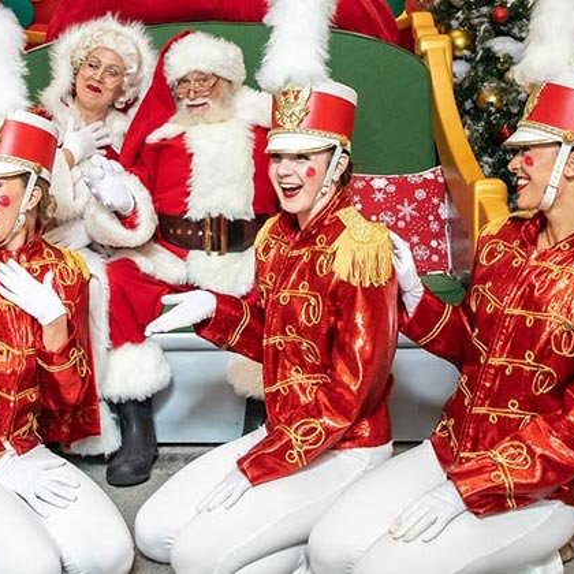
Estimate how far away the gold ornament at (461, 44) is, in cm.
445.7
